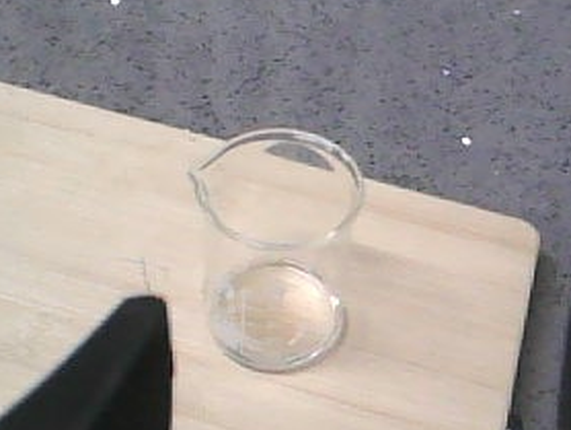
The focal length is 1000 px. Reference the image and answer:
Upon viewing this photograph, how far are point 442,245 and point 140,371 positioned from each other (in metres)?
0.271

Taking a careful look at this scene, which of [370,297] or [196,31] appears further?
[196,31]

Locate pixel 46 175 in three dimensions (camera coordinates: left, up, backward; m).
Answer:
(0.086, 0.015, -0.377)

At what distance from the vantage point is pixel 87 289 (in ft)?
1.120

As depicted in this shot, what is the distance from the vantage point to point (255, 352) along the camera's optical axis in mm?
324

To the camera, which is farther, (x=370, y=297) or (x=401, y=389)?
(x=370, y=297)

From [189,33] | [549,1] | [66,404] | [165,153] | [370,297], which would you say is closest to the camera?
[66,404]

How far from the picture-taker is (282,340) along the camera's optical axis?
32.8cm

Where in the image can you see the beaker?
(276, 243)

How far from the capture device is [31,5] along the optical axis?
482 millimetres

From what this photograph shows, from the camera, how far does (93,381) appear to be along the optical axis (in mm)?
95

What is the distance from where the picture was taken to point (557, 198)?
40.6 centimetres

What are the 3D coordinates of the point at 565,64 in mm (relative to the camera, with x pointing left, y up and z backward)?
(-135, 71, -472)

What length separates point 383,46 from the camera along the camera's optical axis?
1.556ft

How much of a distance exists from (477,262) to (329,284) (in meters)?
0.062

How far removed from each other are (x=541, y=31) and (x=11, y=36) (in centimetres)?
25.3

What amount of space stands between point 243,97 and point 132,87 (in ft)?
0.157

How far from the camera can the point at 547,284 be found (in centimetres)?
37.3
